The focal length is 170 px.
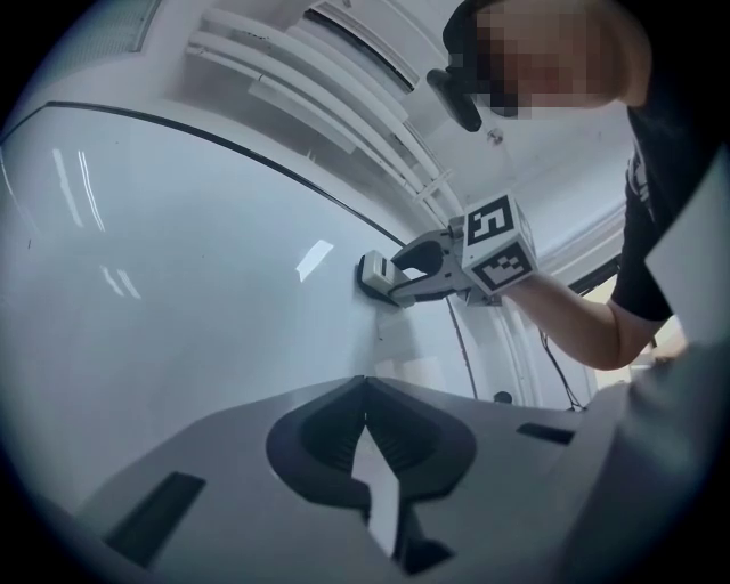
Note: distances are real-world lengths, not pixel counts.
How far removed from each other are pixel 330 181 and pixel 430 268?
42.54 inches

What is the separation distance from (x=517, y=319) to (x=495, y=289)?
194.7cm

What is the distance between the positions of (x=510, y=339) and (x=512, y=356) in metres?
0.179

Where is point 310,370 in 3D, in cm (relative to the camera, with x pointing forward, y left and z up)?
(15.1, 5.2, -7.4)

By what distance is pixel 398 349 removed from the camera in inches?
10.06

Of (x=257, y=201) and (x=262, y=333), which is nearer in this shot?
(x=262, y=333)

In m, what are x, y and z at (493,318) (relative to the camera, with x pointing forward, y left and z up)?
(1.640, -1.407, -0.293)

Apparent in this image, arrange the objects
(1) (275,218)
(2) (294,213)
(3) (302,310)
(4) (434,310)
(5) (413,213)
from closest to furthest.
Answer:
(3) (302,310), (1) (275,218), (2) (294,213), (4) (434,310), (5) (413,213)

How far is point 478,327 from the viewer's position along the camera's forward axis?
1.802m

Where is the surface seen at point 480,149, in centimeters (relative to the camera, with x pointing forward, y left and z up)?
(154.7, -144.0, 179.1)

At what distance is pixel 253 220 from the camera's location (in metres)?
0.177

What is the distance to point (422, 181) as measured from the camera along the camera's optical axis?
139.8 centimetres

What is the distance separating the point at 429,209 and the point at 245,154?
171.6 centimetres

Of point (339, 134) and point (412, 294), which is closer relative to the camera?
point (412, 294)

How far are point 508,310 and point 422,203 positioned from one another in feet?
4.827

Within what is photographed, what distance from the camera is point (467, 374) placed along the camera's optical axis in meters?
0.413

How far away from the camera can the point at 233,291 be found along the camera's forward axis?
132mm

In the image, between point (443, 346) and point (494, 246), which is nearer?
point (494, 246)

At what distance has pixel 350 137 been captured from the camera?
0.940 metres

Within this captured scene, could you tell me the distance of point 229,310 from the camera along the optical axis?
0.124 metres

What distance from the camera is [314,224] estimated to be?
9.91 inches

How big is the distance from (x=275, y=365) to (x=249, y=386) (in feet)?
0.091

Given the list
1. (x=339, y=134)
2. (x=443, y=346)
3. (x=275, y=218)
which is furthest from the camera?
(x=339, y=134)
